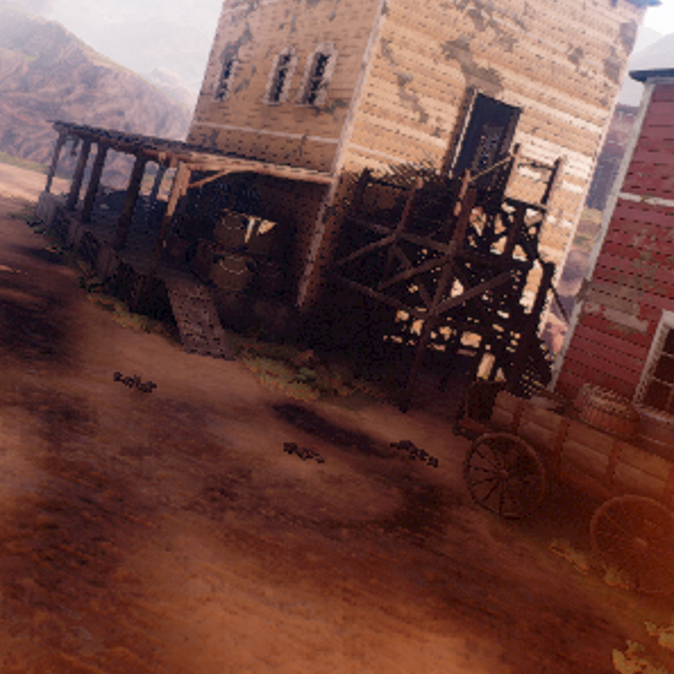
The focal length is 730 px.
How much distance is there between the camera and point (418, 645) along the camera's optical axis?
23.6 feet

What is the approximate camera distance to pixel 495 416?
11.3m

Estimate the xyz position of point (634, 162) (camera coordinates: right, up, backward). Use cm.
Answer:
(497, 310, -1325)

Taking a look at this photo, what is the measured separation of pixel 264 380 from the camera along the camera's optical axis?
13.7 meters

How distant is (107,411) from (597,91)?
1665 cm

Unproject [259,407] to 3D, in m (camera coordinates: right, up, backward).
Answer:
(-1.35, -1.11, -12.32)

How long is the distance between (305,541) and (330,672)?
209 centimetres

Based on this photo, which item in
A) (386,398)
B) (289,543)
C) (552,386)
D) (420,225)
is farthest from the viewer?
(420,225)

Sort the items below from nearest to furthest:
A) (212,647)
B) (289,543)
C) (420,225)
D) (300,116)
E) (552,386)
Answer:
(212,647) → (289,543) → (552,386) → (420,225) → (300,116)

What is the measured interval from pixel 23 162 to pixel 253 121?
3682 cm

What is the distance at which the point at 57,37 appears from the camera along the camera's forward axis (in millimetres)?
60488

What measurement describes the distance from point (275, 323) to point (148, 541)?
10539 mm

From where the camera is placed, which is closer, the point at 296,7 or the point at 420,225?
the point at 420,225

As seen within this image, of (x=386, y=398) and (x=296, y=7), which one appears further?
(x=296, y=7)

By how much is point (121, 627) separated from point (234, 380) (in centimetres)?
776

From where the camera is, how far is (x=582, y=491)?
37.2 feet

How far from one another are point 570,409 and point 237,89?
49.5ft

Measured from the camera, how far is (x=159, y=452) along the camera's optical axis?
918 cm

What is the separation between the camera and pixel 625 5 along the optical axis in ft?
65.9

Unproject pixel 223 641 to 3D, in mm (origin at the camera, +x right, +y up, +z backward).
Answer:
(-963, -2392, -6157)

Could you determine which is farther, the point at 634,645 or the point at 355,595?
the point at 634,645

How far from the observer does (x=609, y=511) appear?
13153mm

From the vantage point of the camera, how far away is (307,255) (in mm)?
17384
